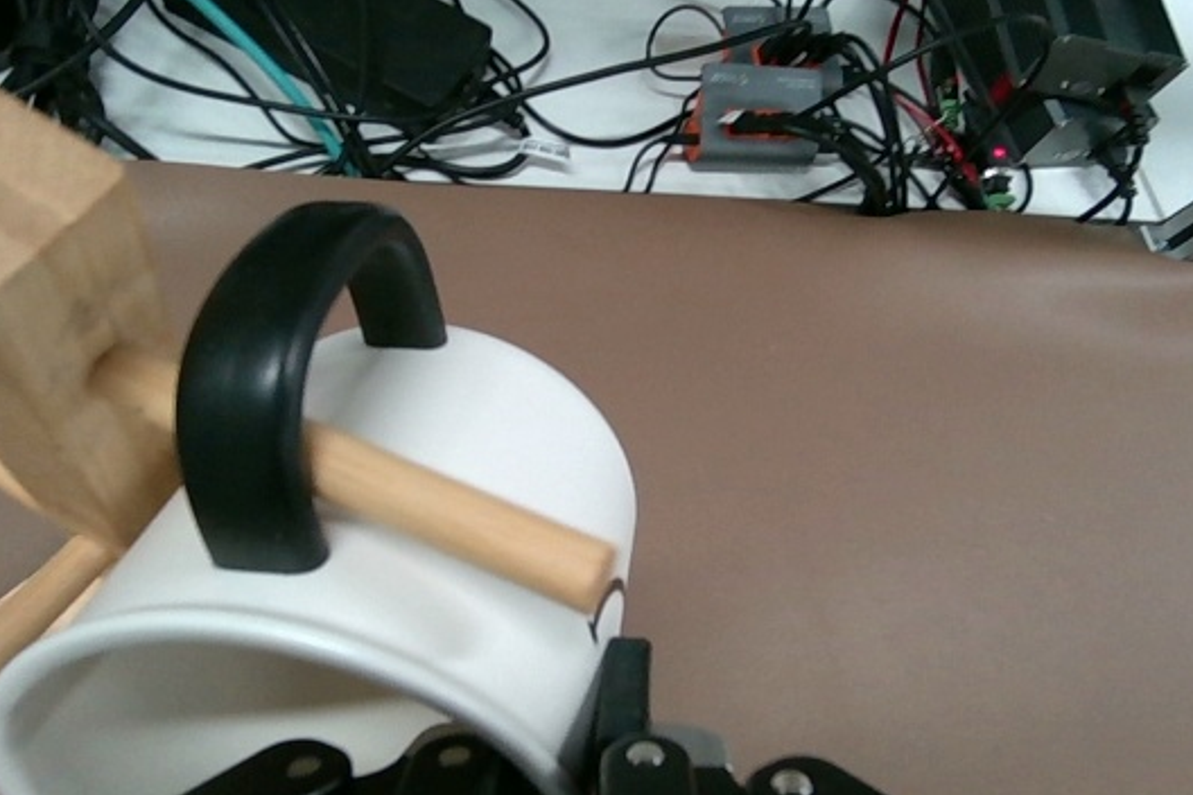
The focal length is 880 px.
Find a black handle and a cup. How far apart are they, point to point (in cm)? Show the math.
Black handle: pixel (258, 324), depth ≈ 10.7 cm
Cup: pixel (263, 678), depth ≈ 17.7 cm
Offset in the image plane ≈ 7.3 cm
Depth offset = 17.7 − 10.7 = 7.0 cm
Straight-line distance = √(offset in the image plane² + depth offset²) = √(7.3² + 7.0²) = 10.1 cm
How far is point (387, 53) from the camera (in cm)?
52.5
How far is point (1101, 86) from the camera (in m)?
0.659
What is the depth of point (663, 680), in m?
0.445
